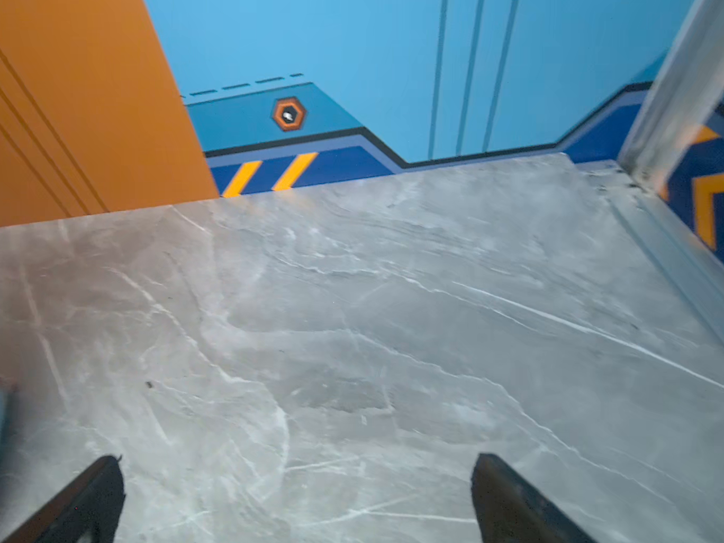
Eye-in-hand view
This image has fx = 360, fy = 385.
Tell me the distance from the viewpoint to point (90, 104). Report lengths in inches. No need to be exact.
Approximately 16 inches.
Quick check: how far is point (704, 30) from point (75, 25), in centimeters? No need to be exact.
Approximately 69 centimeters.
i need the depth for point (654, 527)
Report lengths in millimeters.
Approximately 281 millimeters.
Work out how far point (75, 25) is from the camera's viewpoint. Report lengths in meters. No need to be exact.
Approximately 0.36 meters.
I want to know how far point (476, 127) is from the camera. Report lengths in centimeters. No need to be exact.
Approximately 51 centimeters.
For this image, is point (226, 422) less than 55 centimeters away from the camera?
Yes.
